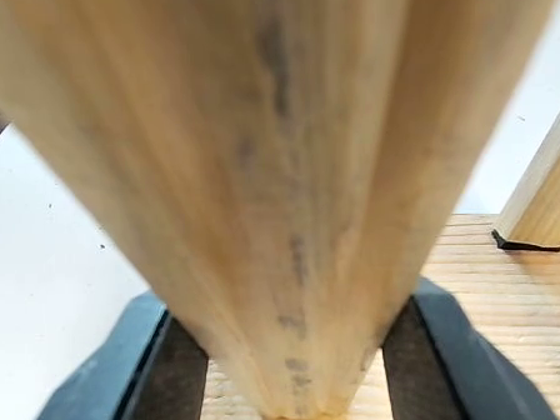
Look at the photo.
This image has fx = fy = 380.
Along the camera's viewing axis, pixel (289, 353) is 7.5 centimeters out.
In this image, the depth of pixel (246, 278) is roughly 5.8 centimeters.
From where the picture was taken, pixel (111, 335) is about 6.6 centimeters away.
The scene depth at pixel (239, 333) is 7.0 centimeters.
Of pixel (179, 271) and pixel (535, 159), the one in front from the camera's view is pixel (179, 271).
A string stretched from pixel (535, 159) to pixel (239, 333) would measure 16.0 centimeters.
Going straight from pixel (111, 335) to pixel (289, 353) covers 3.3 centimeters.
The 3D distance between pixel (246, 278) and pixel (179, 271) comes to 1.0 centimeters.
